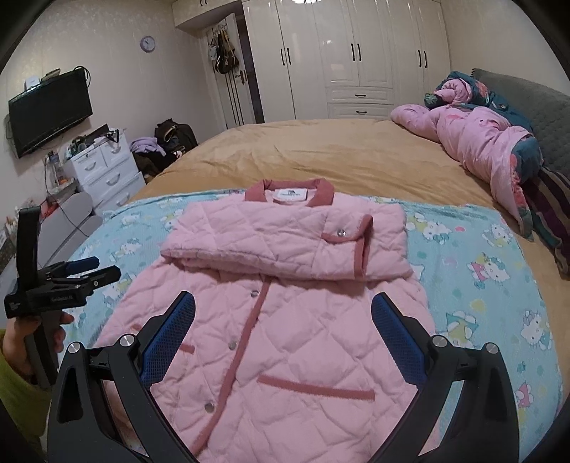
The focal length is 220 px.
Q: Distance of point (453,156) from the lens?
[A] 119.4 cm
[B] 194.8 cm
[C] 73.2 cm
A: [C] 73.2 cm
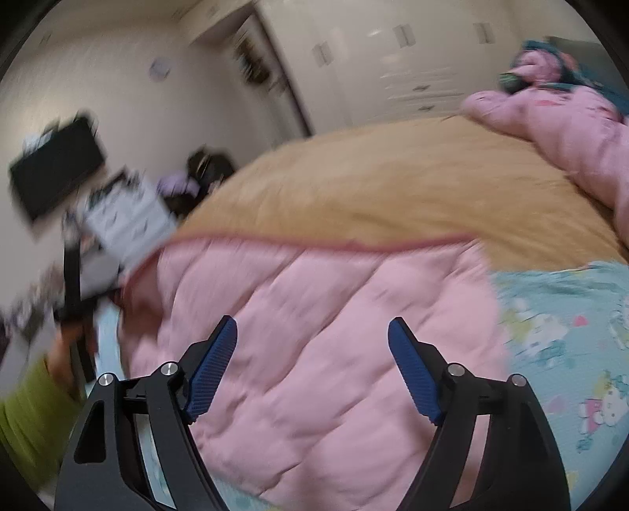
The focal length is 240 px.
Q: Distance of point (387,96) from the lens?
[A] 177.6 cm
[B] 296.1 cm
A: [A] 177.6 cm
